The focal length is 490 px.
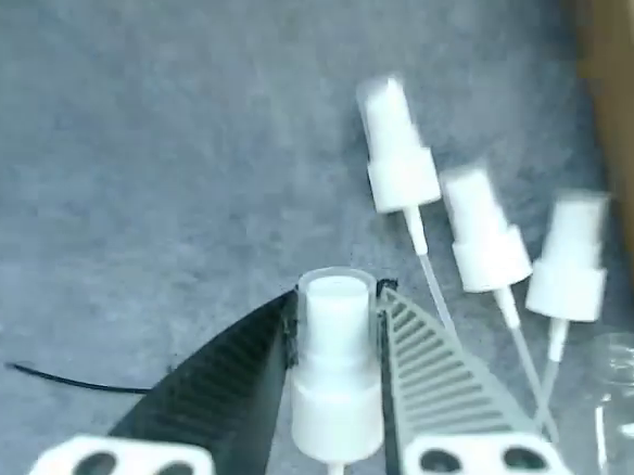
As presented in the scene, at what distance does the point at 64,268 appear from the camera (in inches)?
8.00

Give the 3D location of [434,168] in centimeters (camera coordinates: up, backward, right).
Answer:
(2.5, -17.7, 4.2)

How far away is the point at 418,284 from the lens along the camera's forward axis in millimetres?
186

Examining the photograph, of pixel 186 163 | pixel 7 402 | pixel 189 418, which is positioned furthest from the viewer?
pixel 7 402

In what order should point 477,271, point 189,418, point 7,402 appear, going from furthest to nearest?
point 7,402 → point 477,271 → point 189,418

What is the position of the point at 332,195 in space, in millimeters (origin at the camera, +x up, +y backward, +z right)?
(16, -183, 6)

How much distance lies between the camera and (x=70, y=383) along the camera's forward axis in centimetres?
21.2

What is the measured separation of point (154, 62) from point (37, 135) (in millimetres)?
57

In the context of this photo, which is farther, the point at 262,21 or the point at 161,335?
the point at 161,335

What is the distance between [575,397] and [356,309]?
112 millimetres

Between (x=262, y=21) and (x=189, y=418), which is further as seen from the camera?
(x=262, y=21)

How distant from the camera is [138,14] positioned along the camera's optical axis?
178 millimetres

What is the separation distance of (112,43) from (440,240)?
0.142 meters

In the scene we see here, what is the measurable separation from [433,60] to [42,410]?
21.7cm

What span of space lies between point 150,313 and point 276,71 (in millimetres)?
109

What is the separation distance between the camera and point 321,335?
0.428ft

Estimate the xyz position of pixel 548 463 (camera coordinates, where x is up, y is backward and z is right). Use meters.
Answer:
(-0.033, -0.073, 0.034)

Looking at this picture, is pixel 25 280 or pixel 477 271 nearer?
pixel 477 271

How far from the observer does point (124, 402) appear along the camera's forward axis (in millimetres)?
211

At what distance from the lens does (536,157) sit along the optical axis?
17.2 cm

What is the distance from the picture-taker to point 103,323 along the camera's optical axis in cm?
20.6

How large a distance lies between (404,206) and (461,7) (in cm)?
7.0

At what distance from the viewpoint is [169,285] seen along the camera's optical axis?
0.199 meters
